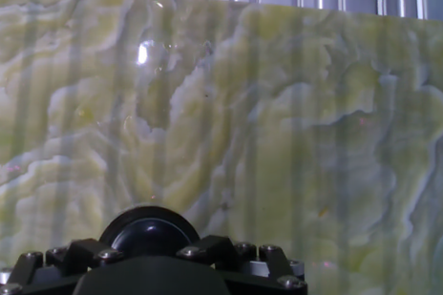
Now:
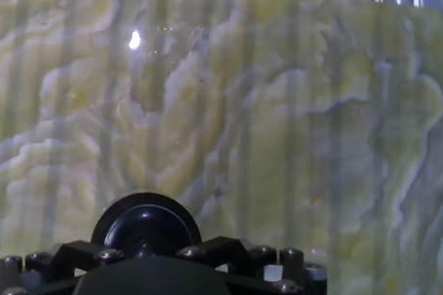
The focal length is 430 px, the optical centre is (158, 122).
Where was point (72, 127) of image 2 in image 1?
[79, 144]
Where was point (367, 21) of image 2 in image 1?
[370, 34]
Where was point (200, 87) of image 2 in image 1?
[206, 102]
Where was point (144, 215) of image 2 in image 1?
[148, 228]
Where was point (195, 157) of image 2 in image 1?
[201, 171]
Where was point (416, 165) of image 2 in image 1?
[425, 177]
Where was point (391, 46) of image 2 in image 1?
[396, 58]
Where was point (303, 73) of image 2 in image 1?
[307, 87]
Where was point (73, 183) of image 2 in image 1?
[82, 200]
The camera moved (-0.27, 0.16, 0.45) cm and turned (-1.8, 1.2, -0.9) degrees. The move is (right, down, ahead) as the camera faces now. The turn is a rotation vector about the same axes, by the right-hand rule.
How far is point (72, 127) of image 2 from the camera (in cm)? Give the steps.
Same point in image 1: (79, 144)
Lens distortion: small
Without the rotation = (79, 144) rotated by (1.8, -1.2, 0.9) degrees = (70, 129)
Shift in x = 70 - 72 = -2 px, too small to triangulate
Depth by eye ≈ 36.2 cm
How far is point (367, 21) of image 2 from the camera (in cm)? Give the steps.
Same point in image 1: (370, 34)
Lens distortion: small
Without the rotation = (370, 34) rotated by (1.8, -1.2, 0.9) degrees = (362, 24)
Shift in x = 362 - 367 = -5 px, too small to triangulate
Depth by eye ≈ 40.2 cm
